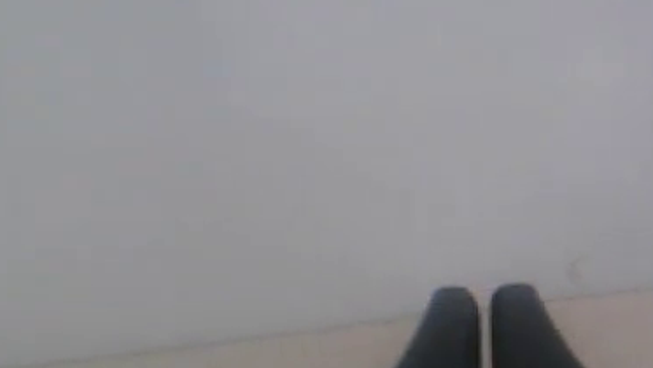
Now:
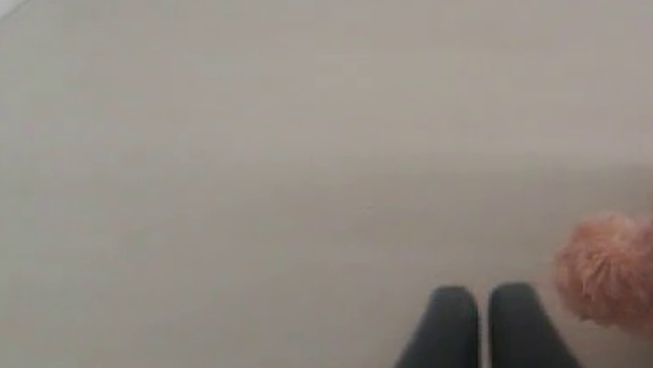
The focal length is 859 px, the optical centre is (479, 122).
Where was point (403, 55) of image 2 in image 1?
out of view
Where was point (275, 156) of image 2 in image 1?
out of view
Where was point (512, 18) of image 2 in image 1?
[337, 363]
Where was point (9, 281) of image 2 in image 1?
out of view
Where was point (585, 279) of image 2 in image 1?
out of view
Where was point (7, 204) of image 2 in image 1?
out of view
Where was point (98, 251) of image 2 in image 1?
out of view
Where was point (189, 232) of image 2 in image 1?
out of view
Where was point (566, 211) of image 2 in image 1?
out of view
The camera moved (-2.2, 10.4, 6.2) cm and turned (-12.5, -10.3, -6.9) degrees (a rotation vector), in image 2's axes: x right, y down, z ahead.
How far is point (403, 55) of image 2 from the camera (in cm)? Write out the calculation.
In image 1: out of view, so can't triangulate
Estimated depth: about 58.6 cm
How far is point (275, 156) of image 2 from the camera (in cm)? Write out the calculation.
In image 1: out of view, so can't triangulate
Estimated depth: about 48.7 cm
